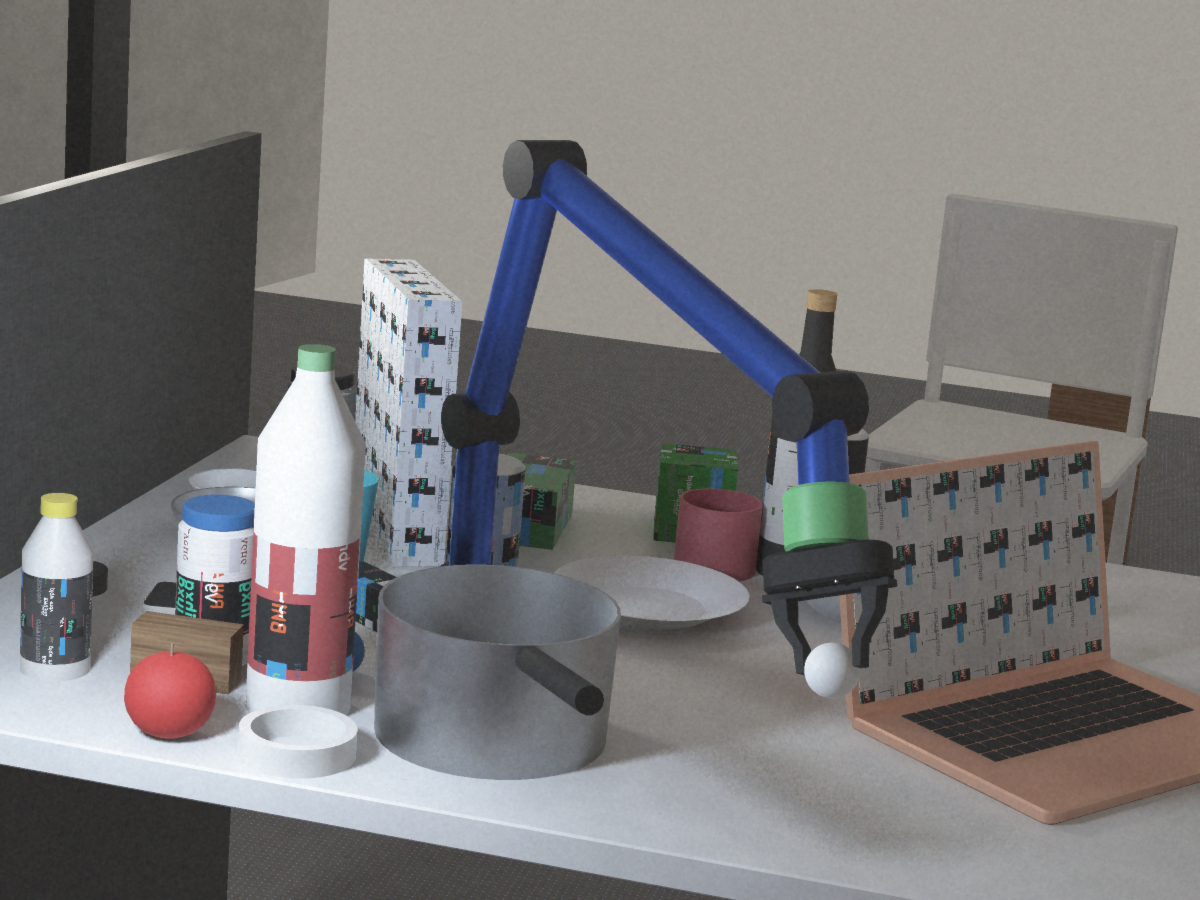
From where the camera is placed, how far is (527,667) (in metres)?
1.758

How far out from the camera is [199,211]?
99.41 inches

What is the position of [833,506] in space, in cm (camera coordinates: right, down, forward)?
(17.9, 4.3, 175.9)

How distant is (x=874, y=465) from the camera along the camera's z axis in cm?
396.2

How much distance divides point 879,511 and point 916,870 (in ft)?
1.264

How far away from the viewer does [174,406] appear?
2.534m

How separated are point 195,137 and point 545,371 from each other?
1253mm

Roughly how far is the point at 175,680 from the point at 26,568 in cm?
20.2

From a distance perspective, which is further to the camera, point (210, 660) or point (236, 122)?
point (236, 122)

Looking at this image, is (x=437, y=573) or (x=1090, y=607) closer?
(x=437, y=573)

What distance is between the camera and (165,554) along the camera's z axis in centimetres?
229.5

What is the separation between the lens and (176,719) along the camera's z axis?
1.817m

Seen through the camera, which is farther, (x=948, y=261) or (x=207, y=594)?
(x=948, y=261)

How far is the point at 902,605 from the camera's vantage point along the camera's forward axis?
2.024 meters

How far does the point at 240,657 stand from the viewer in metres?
1.971

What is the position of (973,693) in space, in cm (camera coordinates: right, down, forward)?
(33.8, 22.0, 207.0)

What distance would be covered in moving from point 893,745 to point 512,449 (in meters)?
3.559

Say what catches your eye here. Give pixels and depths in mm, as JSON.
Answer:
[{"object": "pot", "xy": [494, 685], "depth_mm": 1799}, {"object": "block", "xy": [194, 641], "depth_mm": 1942}]
